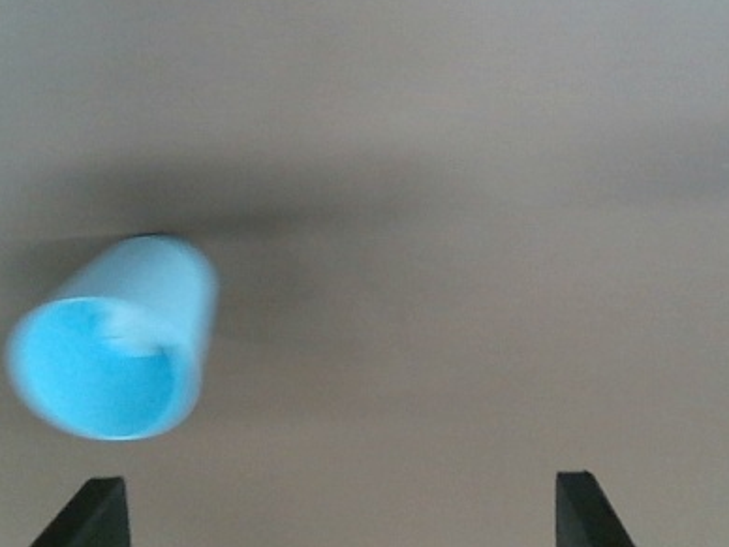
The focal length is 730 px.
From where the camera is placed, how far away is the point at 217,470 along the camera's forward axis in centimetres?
45.6

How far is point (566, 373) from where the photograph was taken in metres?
0.410

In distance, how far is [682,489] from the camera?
44.8 centimetres

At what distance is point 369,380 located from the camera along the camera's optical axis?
0.418 m

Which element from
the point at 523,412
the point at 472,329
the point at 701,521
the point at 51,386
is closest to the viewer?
the point at 51,386

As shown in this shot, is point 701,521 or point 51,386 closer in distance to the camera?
point 51,386

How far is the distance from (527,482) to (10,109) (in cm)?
35.3

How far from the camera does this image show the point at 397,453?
44.3 cm

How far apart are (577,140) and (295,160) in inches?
5.40

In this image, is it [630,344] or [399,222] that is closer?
[399,222]

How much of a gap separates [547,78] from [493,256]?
0.096m

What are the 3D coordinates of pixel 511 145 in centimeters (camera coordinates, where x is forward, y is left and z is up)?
(34.6, -7.1, 6.2)

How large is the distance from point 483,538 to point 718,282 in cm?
22.0

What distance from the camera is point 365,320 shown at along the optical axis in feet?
1.308

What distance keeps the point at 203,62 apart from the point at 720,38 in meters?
0.237

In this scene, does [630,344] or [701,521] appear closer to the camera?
[630,344]

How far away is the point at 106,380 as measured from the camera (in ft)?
1.151

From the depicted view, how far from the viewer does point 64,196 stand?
1.215ft

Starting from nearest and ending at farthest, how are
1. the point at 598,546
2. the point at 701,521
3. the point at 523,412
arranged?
the point at 598,546, the point at 523,412, the point at 701,521

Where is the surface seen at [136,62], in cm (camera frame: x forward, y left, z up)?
(33.5, 10.6, 9.8)

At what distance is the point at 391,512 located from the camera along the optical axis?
46.6cm

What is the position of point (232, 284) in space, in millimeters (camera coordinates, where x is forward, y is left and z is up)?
(392, 70, -5)

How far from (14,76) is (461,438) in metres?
0.307
